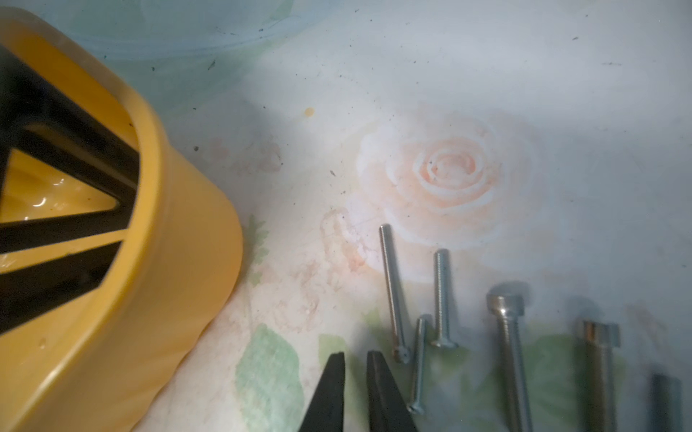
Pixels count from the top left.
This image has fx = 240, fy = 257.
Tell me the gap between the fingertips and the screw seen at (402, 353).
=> About 2.3 cm straight-line.
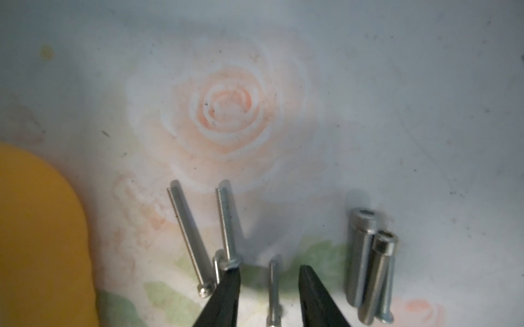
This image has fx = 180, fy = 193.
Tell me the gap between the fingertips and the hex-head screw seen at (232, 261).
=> About 1.9 cm straight-line.
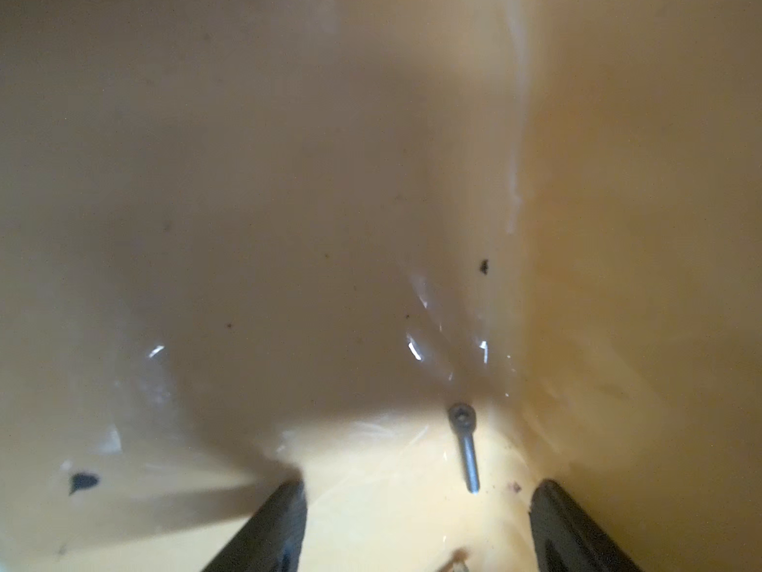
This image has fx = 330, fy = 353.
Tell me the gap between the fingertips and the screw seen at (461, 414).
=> About 2.3 cm straight-line.
